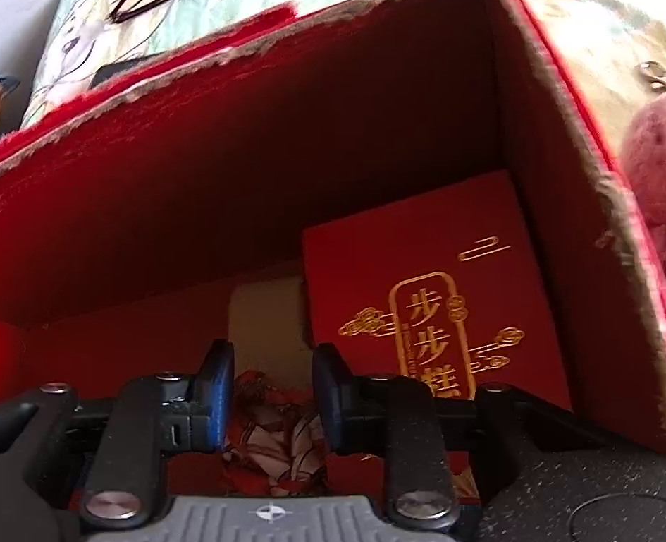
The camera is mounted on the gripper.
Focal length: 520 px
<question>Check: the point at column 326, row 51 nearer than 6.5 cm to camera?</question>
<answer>nope</answer>
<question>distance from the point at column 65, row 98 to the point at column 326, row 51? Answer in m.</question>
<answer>0.317 m</answer>
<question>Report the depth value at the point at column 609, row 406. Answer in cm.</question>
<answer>11.0 cm</answer>
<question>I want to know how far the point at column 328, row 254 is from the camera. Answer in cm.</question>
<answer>19.0 cm</answer>
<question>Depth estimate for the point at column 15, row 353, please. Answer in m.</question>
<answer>0.273 m</answer>
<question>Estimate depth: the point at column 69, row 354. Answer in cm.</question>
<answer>26.7 cm</answer>
